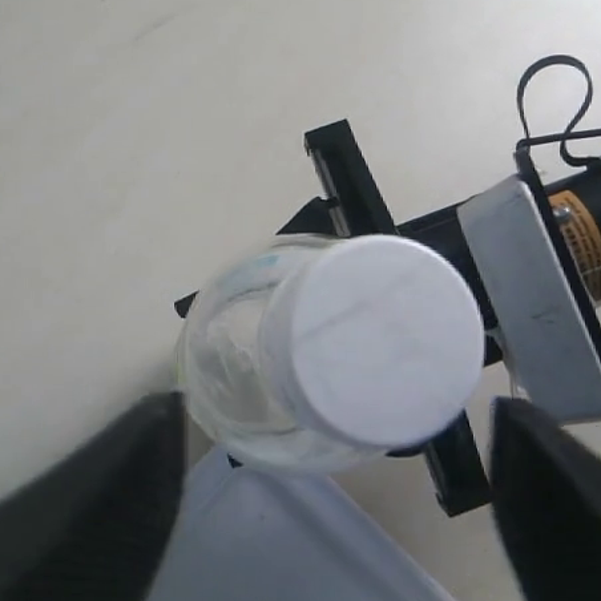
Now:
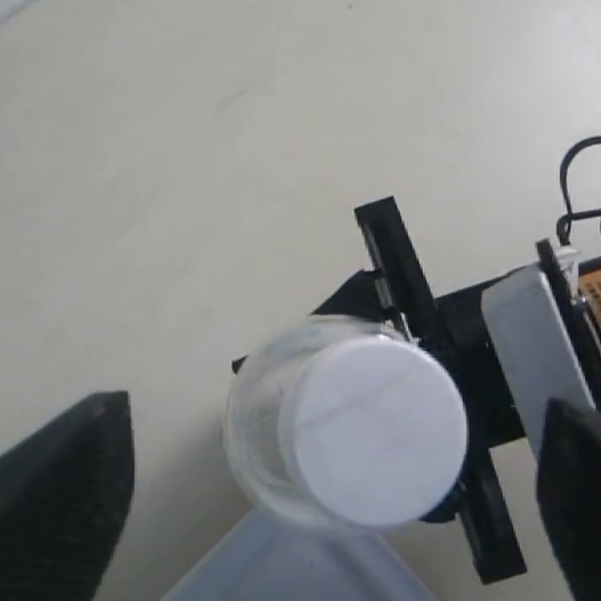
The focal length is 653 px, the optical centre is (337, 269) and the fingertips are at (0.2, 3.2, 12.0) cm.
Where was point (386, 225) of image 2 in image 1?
[339, 150]
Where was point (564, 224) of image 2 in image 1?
[524, 146]
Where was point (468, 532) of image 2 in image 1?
[432, 465]
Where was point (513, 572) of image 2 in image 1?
[479, 503]
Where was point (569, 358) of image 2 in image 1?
[556, 270]
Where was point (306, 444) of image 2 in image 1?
[307, 357]
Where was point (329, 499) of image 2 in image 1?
[336, 416]
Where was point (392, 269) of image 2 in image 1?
[347, 197]
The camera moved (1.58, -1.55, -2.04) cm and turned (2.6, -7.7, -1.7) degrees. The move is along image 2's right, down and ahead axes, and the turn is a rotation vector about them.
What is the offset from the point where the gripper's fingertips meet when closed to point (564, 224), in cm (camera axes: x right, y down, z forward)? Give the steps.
Match in image 1: (524, 146)
Lens distortion: small
Corrected for the turn = (524, 146) rotated by (-2.6, 7.7, 1.7) degrees = (625, 178)
Disparity in x = 625 − 564 = 61 px
Pixels from centre = 625 − 337 = 288 px
Depth = (focal length × move right − pixels from centre × move ahead) ÷ disparity = (653 × 1.58 − 288 × (-2.04)) ÷ 61 = (1031.74 − (-587.52)) ÷ 61 = 1619.26 ÷ 61 = 26.5 cm
Right of the camera = (x − centre x) × depth ÷ focal length = (564 − 337) × 26.5 ÷ 653 = 9.2 cm
Down from the camera = (y − centre y) × depth ÷ focal length = (224 − 269) × 26.5 ÷ 653 = -1.8 cm
From the fingertips = (right, down, depth) − fingertips = (9.2, -1.8, 26.5) − (0.2, 3.2, 12.0) = (9.0, -5.0, 14.5) cm
Between the fingers? no
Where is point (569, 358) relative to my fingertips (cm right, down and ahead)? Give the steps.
Match in image 1: (556, 270)
Lens distortion: small
Corrected for the turn = (556, 270) rotated by (-2.6, 7.7, 1.7) degrees = (659, 309)
Disparity in x = 659 − 569 = 90 px
Pixels from centre = 659 − 337 = 322 px
Depth = (focal length × move right − pixels from centre × move ahead) ÷ disparity = (653 × 1.58 − 322 × (-2.04)) ÷ 90 = (1031.74 − (-656.88)) ÷ 90 = 1688.62 ÷ 90 = 18.8 cm
Right of the camera = (x − centre x) × depth ÷ focal length = (569 − 337) × 18.8 ÷ 653 = 6.7 cm
Down from the camera = (y − centre y) × depth ÷ focal length = (358 − 269) × 18.8 ÷ 653 = 2.6 cm
From the fingertips = (right, down, depth) − fingertips = (6.7, 2.6, 18.8) − (0.2, 3.2, 12.0) = (6.5, -0.6, 6.8) cm
Between the fingers? no
